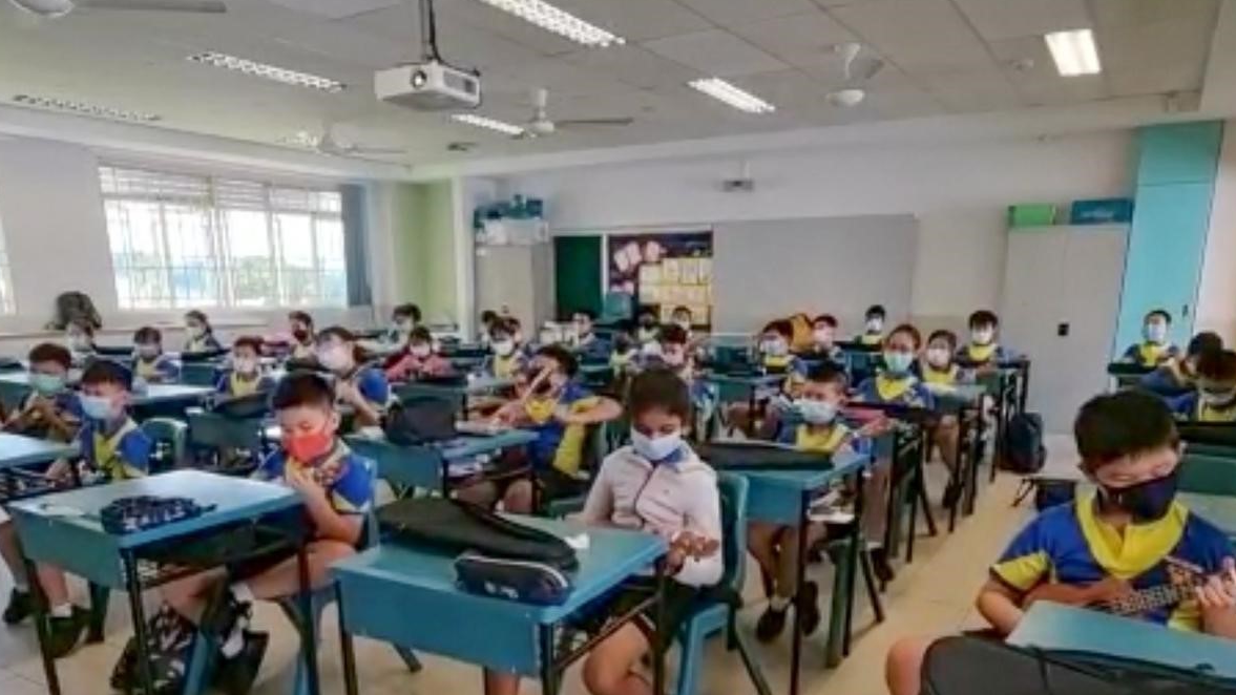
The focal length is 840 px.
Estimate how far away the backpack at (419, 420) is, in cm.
345.5
